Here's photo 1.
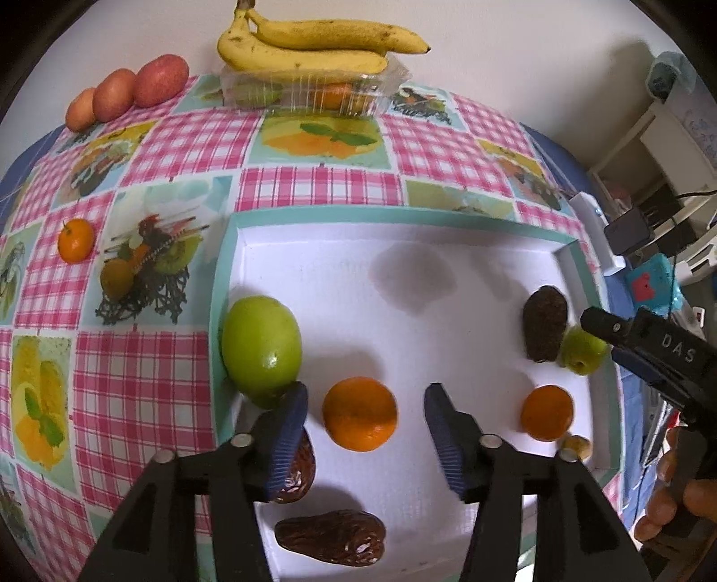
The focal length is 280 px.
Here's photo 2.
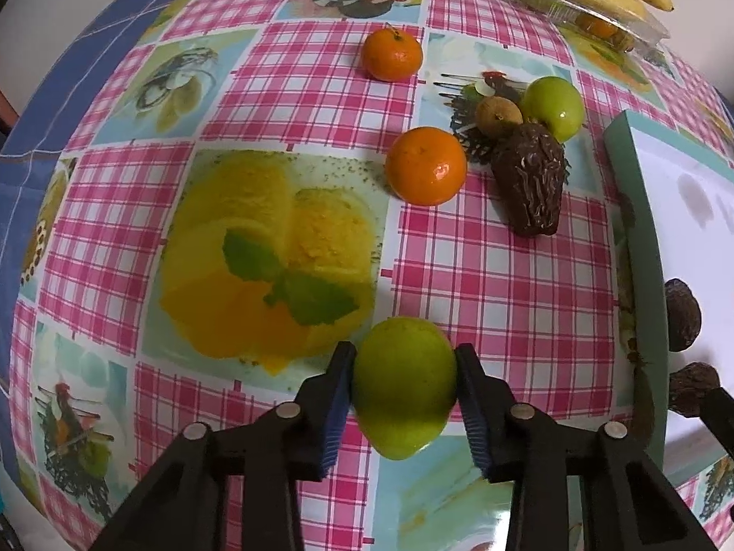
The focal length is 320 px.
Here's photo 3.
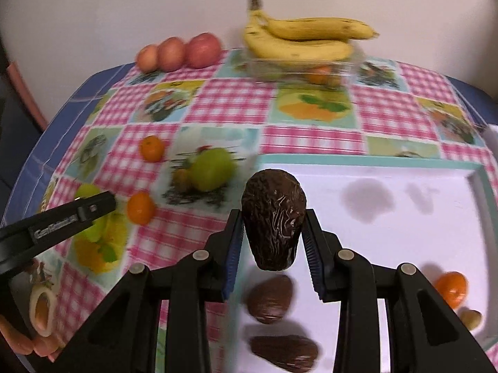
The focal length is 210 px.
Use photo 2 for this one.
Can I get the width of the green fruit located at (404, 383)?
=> Looks like 1.3 in.
